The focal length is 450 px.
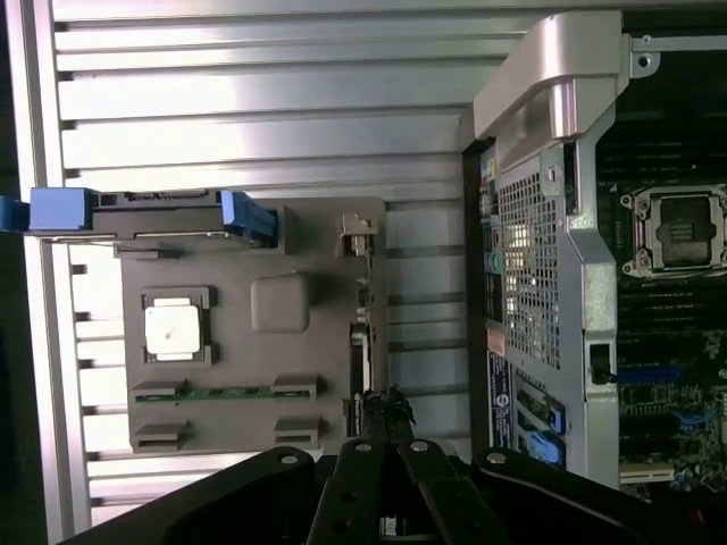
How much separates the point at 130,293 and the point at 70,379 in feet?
0.302

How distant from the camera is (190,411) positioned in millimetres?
371

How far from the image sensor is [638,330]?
36.3cm

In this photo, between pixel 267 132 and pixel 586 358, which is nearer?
pixel 586 358

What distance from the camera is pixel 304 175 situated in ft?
1.229

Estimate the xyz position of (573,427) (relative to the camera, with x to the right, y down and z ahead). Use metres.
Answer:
(0.108, 0.077, 0.227)

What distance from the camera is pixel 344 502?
0.084m

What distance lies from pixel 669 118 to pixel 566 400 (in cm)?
26.8

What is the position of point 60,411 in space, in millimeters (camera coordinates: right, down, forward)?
(-258, 114, 378)

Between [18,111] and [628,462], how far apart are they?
1.915ft

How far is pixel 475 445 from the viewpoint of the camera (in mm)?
373

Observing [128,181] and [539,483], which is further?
[128,181]

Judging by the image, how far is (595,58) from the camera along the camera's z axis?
0.685ft

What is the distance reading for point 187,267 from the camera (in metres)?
0.367

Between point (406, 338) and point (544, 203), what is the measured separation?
0.174 m

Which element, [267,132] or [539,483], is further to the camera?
[267,132]

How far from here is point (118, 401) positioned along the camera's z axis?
377 mm
